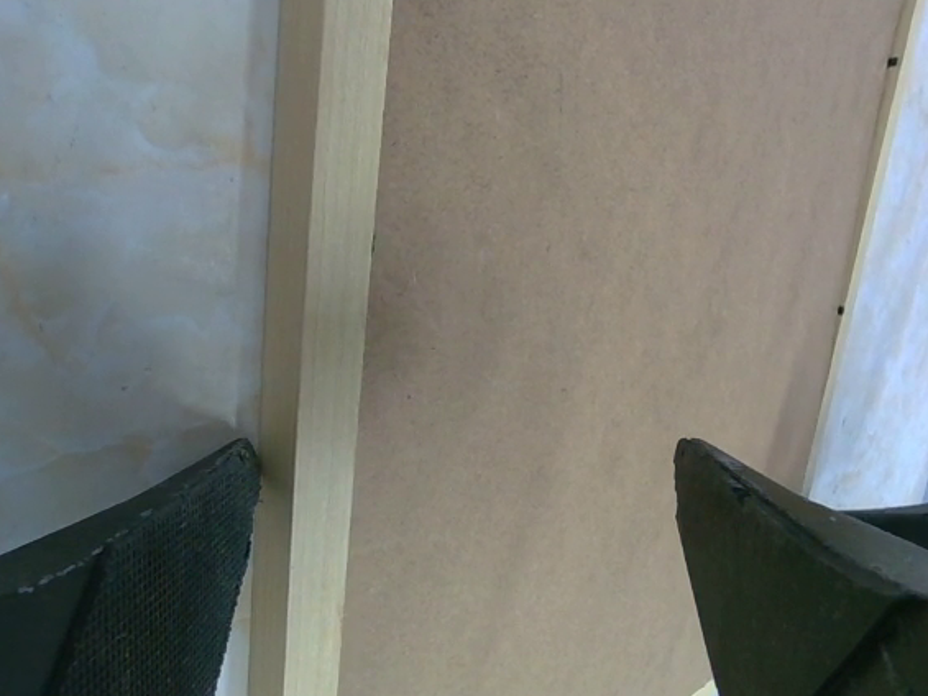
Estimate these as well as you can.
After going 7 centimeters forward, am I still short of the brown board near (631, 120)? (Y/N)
Y
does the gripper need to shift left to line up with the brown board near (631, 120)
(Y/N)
N
